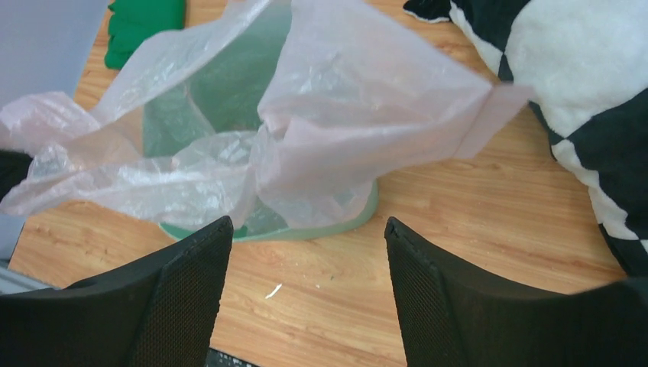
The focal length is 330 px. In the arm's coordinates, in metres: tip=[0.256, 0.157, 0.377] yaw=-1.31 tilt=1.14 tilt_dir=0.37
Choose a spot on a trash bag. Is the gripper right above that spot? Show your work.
Trash bag: at (241, 88)
Spot straight below the gripper: (376, 256)
Offset right in the picture ≈ -0.135 m
Offset up in the picture ≈ 0.189 m
Picture right, in the arm's axes = (cos(yaw), sin(yaw)) = (cos(-1.31), sin(-1.31)) = (0.258, -0.966)
Picture up, in the arm's axes = (-sin(yaw), cos(yaw)) = (0.966, 0.258)
Move = offset right × picture right + offset up × picture up = -0.135 × (0.258, -0.966) + 0.189 × (0.966, 0.258) = (0.148, 0.179) m
Target = tip + move = (0.256, 0.157) + (0.148, 0.179) = (0.404, 0.336) m
Length of the move = √(0.148² + 0.179²) = 0.232 m
Lined up (within 0.02 m)? 0.232 ≥ 0.02, so no
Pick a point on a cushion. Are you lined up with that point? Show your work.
Cushion: at (565, 47)
Spot straight below the gripper: (376, 256)
Offset right in the picture ≈ 0.215 m
Offset up in the picture ≈ 0.198 m
Picture right, in the arm's axes = (cos(yaw), sin(yaw)) = (cos(-1.31), sin(-1.31)) = (0.258, -0.966)
Picture up, in the arm's axes = (-sin(yaw), cos(yaw)) = (0.966, 0.258)
Move = offset right × picture right + offset up × picture up = 0.215 × (0.258, -0.966) + 0.198 × (0.966, 0.258) = (0.247, -0.157) m
Target = tip + move = (0.256, 0.157) + (0.247, -0.157) = (0.503, 0.000) m
Length of the move = √(0.247² + (-0.157)²) = 0.293 m
Lined up (within 0.02 m)? 0.293 ≥ 0.02, so no
